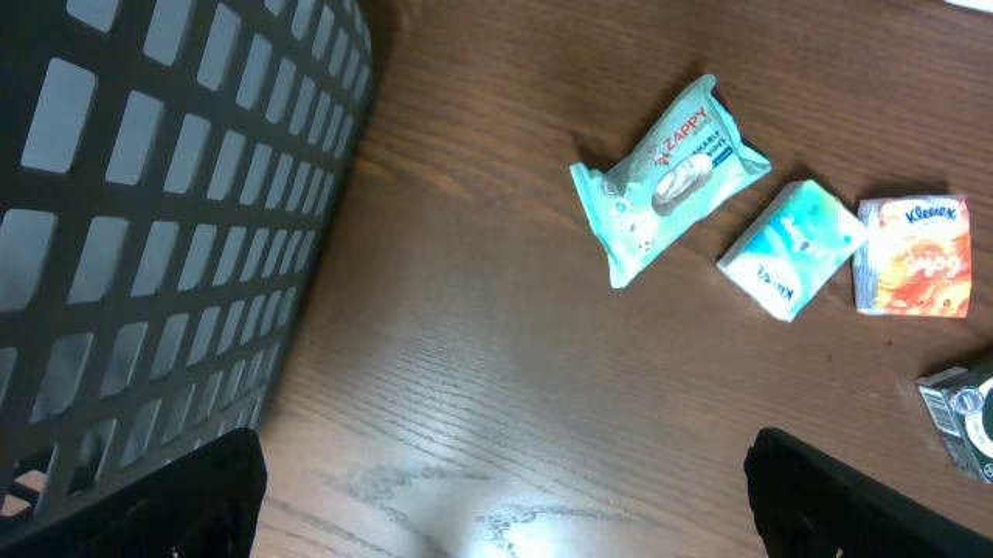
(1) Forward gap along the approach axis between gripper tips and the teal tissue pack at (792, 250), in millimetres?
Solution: 207 mm along the approach axis.
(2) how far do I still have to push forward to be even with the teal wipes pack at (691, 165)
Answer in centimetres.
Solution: About 22.5 cm, forward only.
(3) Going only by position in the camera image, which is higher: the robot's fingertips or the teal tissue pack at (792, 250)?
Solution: The teal tissue pack at (792, 250) is higher in the camera image.
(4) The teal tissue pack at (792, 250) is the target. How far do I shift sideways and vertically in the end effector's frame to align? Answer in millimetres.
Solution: Shift 175 mm to the right and 44 mm down.
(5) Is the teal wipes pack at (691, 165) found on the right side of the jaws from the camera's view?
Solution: Yes.
